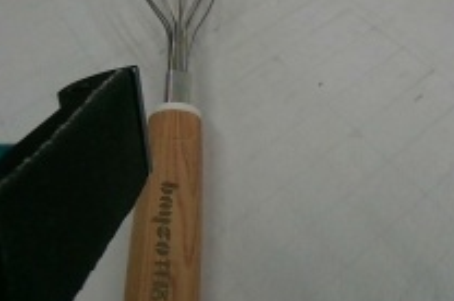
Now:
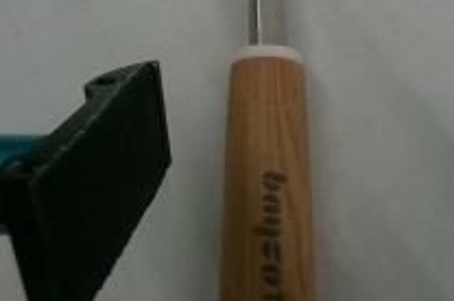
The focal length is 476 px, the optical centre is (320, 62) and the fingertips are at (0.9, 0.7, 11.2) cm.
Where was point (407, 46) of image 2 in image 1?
[283, 103]
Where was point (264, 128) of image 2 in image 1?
[165, 154]
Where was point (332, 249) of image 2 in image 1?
[220, 246]
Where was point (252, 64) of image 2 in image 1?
[160, 115]
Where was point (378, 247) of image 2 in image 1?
[254, 241]
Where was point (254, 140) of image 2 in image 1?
[157, 162]
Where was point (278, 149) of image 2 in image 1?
[173, 167]
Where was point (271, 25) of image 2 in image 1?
[178, 91]
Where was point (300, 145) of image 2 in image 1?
[191, 165]
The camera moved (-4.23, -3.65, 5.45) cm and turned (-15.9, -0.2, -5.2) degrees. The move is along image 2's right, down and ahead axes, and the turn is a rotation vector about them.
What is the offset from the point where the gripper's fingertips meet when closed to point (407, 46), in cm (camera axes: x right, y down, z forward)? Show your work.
In image 1: (283, 103)
Lens distortion: small
With the camera's turn undone = (283, 103) rotated by (15.9, 0.2, 5.2) degrees = (287, -34)
Parallax in x = 287 - 407 = -120 px
Pixels from centre = 287 - 320 = -33 px
Depth = (focal length * move right - pixels from centre * move ahead) / parallax = (476 * (-4.23) - (-33) * 5.45) / (-120) = (-2013.48 - (-179.85)) / (-120) = -1833.63 / (-120) = 15.3 cm
Right of the camera = (x - centre x) * depth / focal length = (407 - 320) * 15.3 / 476 = 2.8 cm
Down from the camera = (y - centre y) * depth / focal length = (46 - 62) * 15.3 / 476 = -0.5 cm
Offset = (right, down, depth) - fingertips = (2.8, -0.5, 15.3) - (0.9, 0.7, 11.2) = (1.9, -1.2, 4.1) cm
Between the fingers? no
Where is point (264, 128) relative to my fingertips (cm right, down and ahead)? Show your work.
In image 1: (165, 154)
Lens distortion: small
With the camera's turn undone = (165, 154) rotated by (15.9, 0.2, 5.2) degrees = (167, 7)
Parallax in y = 7 - 128 = -121 px
Pixels from centre = 7 - 62 = -55 px
Depth = (focal length * move down - pixels from centre * move ahead) / parallax = (476 * (-3.65) - (-55) * 5.45) / (-121) = (-1737.4 - (-299.75)) / (-121) = -1437.65 / (-121) = 11.9 cm
Right of the camera = (x - centre x) * depth / focal length = (264 - 320) * 11.9 / 476 = -1.4 cm
Down from the camera = (y - centre y) * depth / focal length = (128 - 62) * 11.9 / 476 = 1.6 cm
Offset = (right, down, depth) - fingertips = (-1.4, 1.6, 11.9) - (0.9, 0.7, 11.2) = (-2.3, 0.9, 0.7) cm
Between the fingers? maybe
